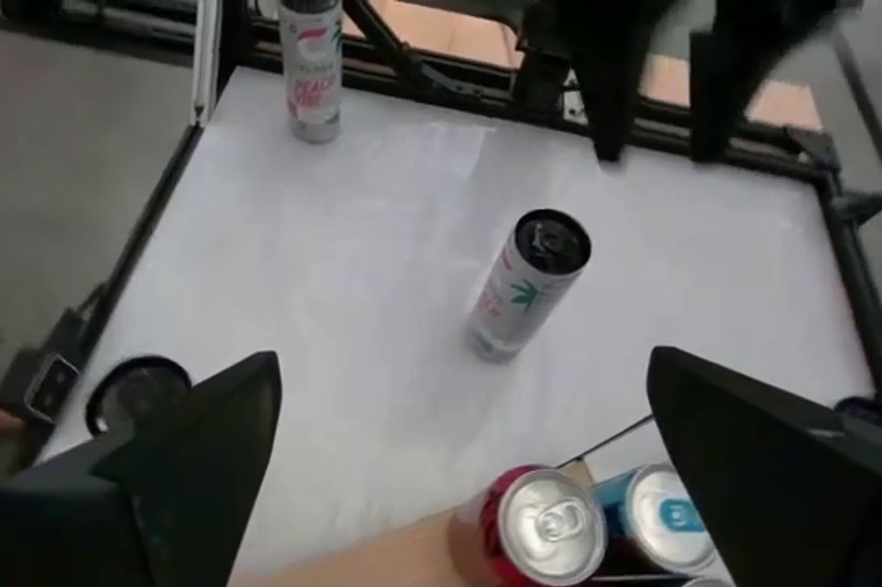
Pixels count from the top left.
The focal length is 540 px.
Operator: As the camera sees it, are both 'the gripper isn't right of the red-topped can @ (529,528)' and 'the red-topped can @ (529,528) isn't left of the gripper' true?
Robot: Yes
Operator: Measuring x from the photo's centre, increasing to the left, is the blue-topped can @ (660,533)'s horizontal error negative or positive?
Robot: Negative
